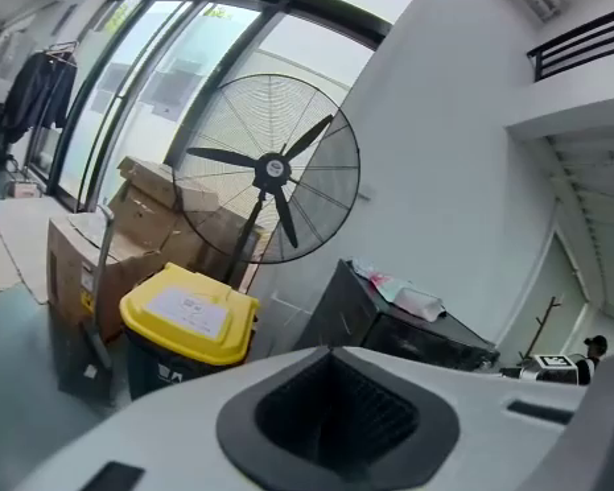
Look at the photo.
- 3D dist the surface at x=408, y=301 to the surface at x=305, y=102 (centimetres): 82.9
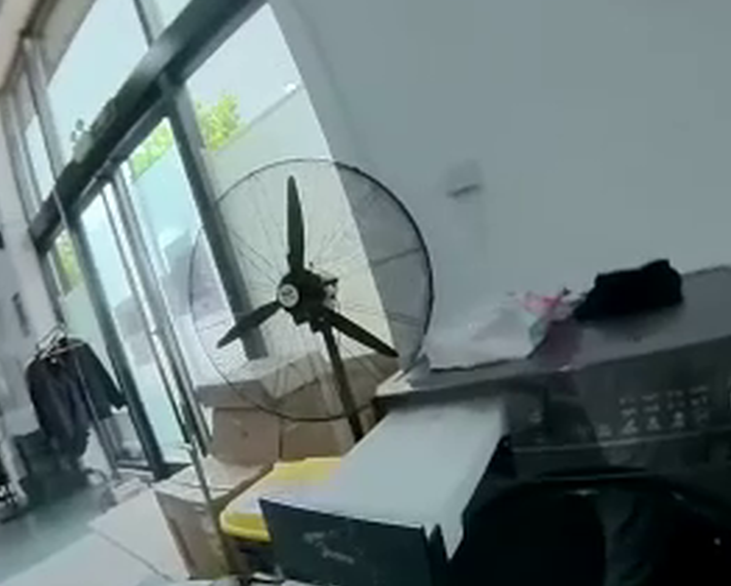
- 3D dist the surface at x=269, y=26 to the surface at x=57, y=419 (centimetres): 305.7
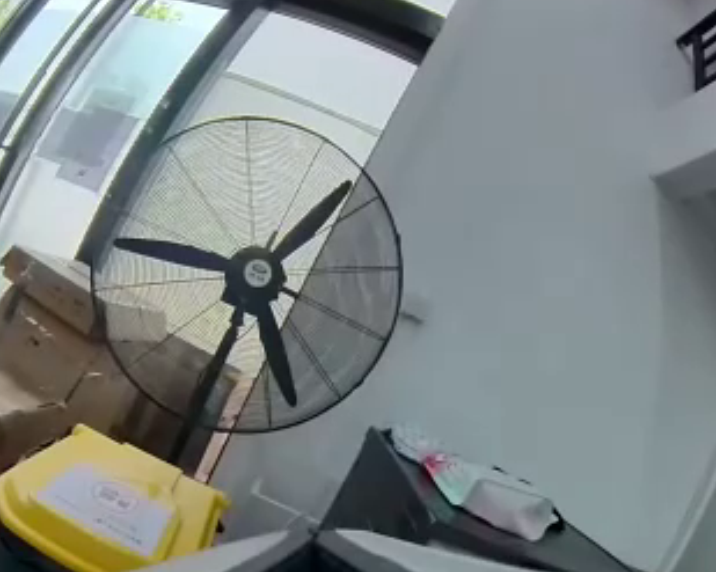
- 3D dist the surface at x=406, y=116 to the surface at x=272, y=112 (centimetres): 68.7
